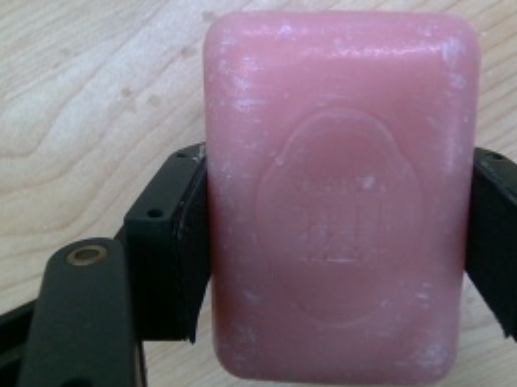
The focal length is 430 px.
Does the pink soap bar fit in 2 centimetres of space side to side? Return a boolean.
false
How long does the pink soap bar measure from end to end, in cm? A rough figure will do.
7 centimetres
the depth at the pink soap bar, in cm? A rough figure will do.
7 centimetres
